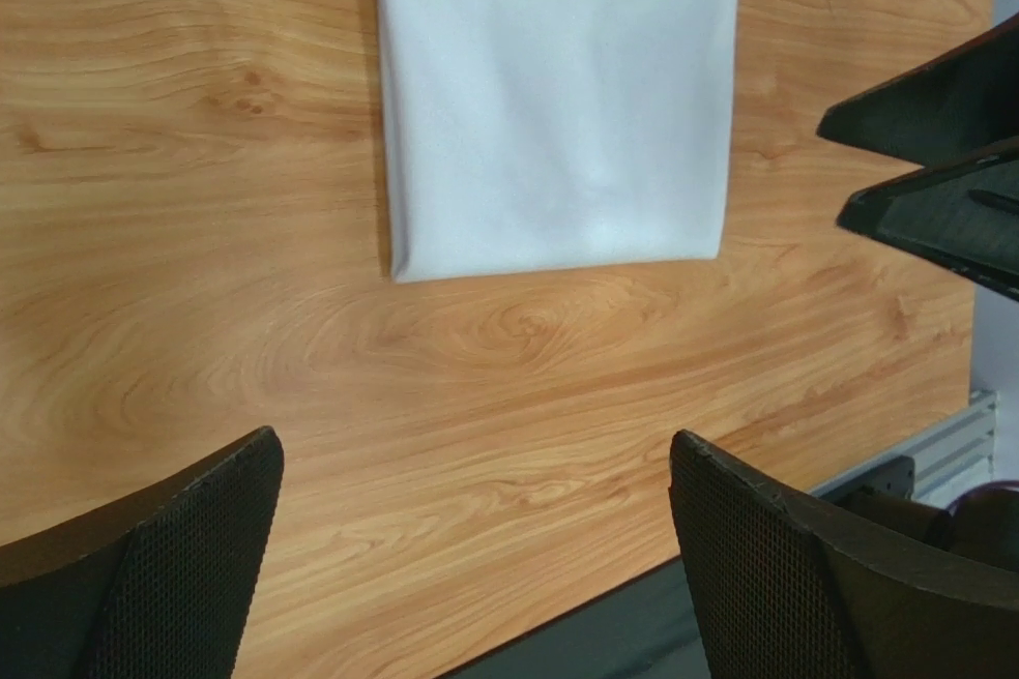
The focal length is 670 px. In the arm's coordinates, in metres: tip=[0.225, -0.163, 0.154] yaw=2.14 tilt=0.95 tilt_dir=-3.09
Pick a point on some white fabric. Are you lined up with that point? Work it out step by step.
White fabric: pixel (562, 74)
Going straight down, the gripper lands at: (267, 373)
Offset right in the picture ~ 0.134 m
Offset up in the picture ~ 0.136 m
Picture right, in the arm's axes = (cos(yaw), sin(yaw)) = (cos(2.14), sin(2.14)) = (-0.539, 0.842)
Picture up, in the arm's axes = (-sin(yaw), cos(yaw)) = (-0.842, -0.539)
Move = offset right * picture right + offset up * picture up = 0.134 * (-0.539, 0.842) + 0.136 * (-0.842, -0.539) = (-0.187, 0.040) m
Target = tip + move = (0.225, -0.163) + (-0.187, 0.040) = (0.038, -0.123) m
Distance to move = sqrt((-0.187)**2 + 0.040**2) = 0.191 m
Lined up (within 0.02 m)? 0.191 >= 0.02, so no
